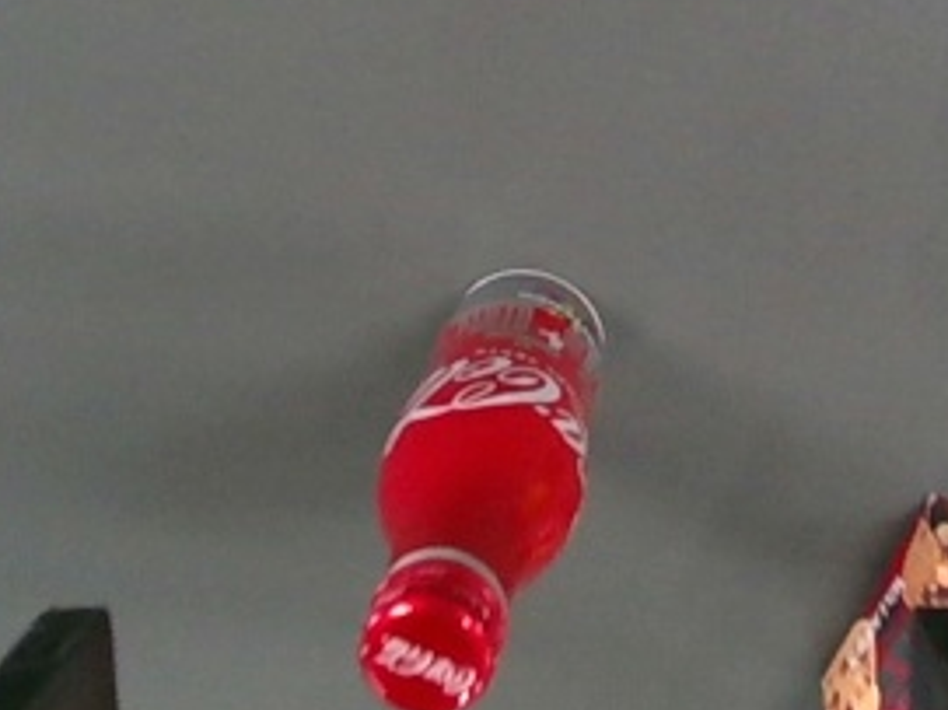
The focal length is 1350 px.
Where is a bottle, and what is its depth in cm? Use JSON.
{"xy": [484, 445], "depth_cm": 33.0}
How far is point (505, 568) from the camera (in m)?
0.311
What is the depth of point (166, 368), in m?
0.455
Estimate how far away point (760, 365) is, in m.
0.448
